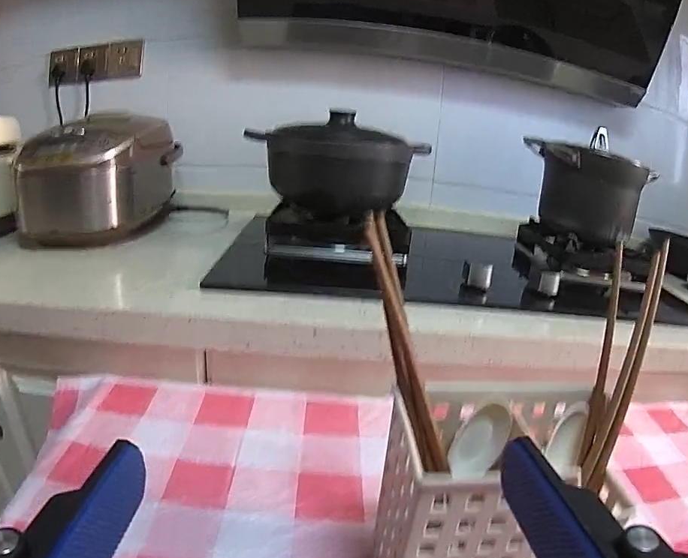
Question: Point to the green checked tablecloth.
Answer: Not in frame

